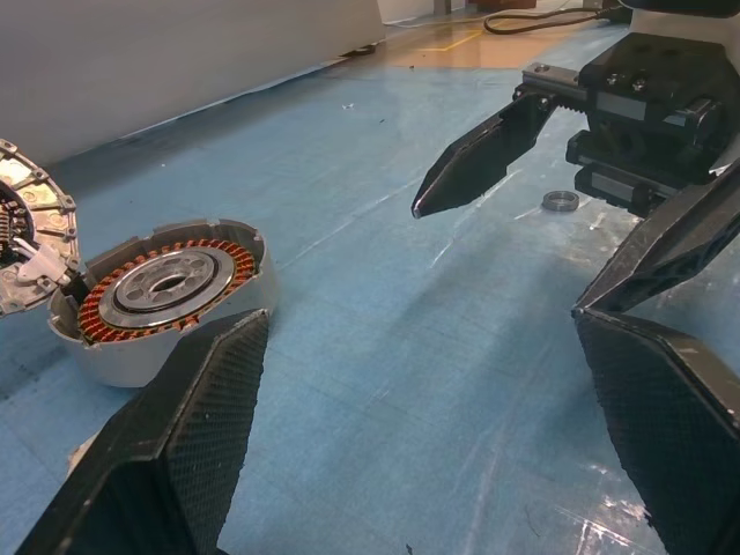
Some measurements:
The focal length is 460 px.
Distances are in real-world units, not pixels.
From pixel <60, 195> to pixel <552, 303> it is 9 in.
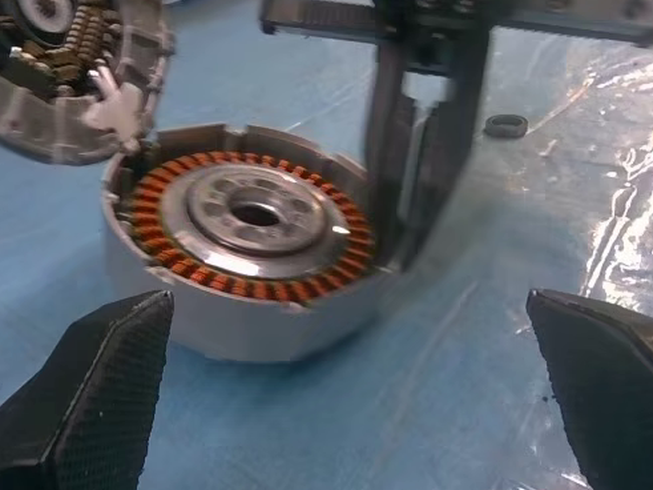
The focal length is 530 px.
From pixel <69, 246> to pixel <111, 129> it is 4 in.
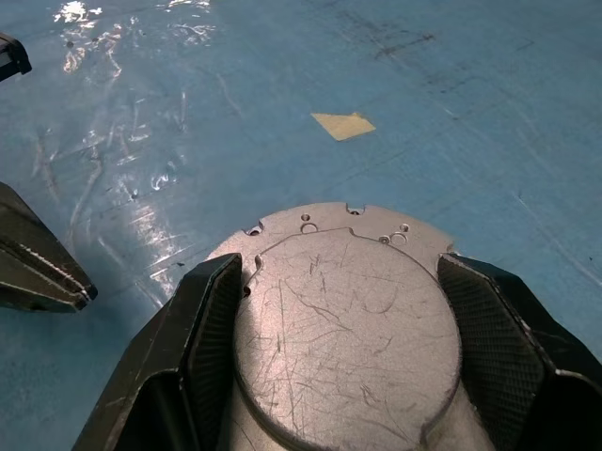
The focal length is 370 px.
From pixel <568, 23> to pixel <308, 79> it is 8 in.
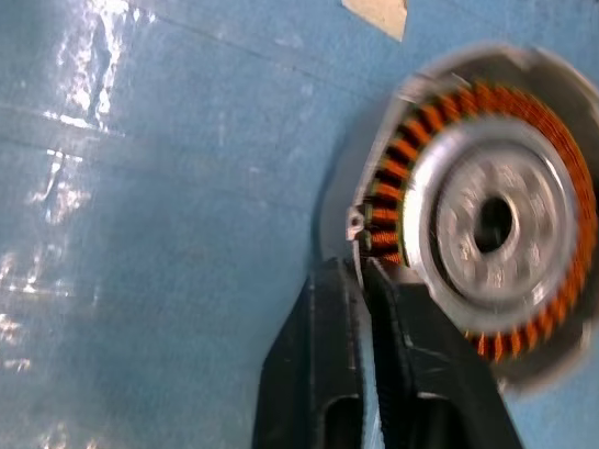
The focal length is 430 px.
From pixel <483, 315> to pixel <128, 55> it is 4 in.
